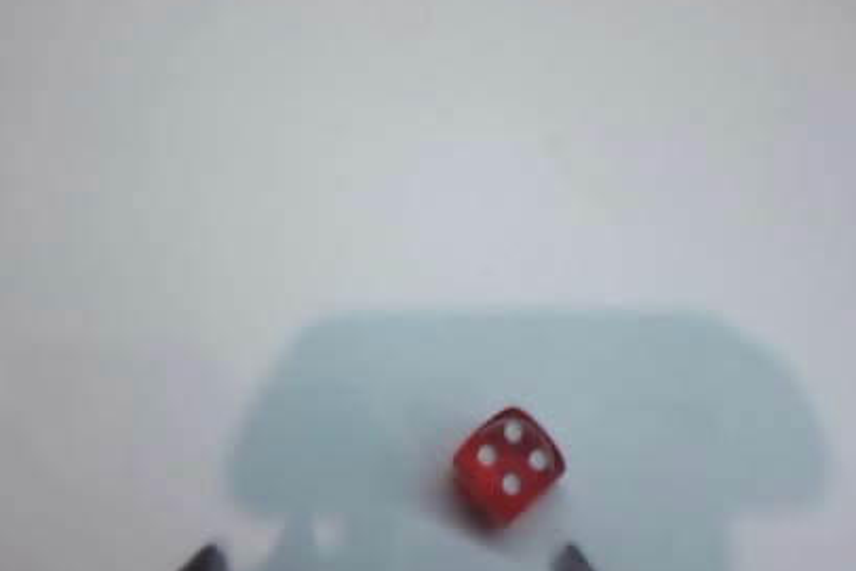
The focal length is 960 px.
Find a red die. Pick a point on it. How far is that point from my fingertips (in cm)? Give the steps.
Where the fingertips would meet: at (392, 545), depth ≈ 9.6 cm
Red die: at (509, 460), depth ≈ 13.2 cm
Forward = object depth - fingertip depth = 13.2 - 9.6 = 3.6 cm
Right of the fingertips ≈ 1.3 cm
Down from the fingertips ≈ 0.2 cm
Total distance = √(forward² + right² + down²) = √(3.6² + 1.3² + 0.2²) = 3.8 cm
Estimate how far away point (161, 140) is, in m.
0.17
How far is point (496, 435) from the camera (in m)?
0.13
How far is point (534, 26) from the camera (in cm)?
18.3
